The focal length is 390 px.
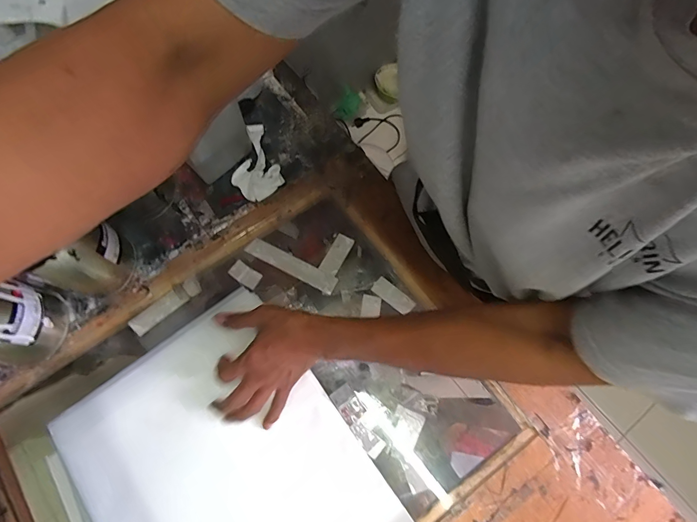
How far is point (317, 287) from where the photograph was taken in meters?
0.560

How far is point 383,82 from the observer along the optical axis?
5.200ft

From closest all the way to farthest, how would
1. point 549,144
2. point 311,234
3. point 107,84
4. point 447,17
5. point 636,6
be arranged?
point 636,6
point 107,84
point 549,144
point 447,17
point 311,234

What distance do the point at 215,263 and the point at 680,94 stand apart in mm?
534

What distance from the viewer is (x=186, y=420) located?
0.490 m

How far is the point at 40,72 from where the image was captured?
0.556ft

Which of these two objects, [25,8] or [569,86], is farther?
[25,8]

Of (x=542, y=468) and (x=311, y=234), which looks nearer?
(x=542, y=468)

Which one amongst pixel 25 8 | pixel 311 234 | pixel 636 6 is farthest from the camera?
pixel 311 234

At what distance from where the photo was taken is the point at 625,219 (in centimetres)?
21.5

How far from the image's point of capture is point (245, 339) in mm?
499

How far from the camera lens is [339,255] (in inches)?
22.52

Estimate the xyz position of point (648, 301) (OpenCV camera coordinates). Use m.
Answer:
(0.192, 0.026, 0.257)

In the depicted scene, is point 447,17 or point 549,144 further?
point 447,17

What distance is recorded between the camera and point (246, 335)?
0.500m

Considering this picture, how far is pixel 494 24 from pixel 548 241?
138mm

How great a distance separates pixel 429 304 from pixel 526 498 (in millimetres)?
256

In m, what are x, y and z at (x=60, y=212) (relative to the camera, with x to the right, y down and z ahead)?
(-0.137, -0.023, 0.181)

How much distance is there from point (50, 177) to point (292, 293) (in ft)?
1.290

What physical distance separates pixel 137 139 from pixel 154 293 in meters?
0.408

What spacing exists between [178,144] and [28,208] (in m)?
0.082

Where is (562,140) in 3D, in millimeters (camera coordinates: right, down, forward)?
(105, -59, 195)

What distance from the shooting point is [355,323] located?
0.428m
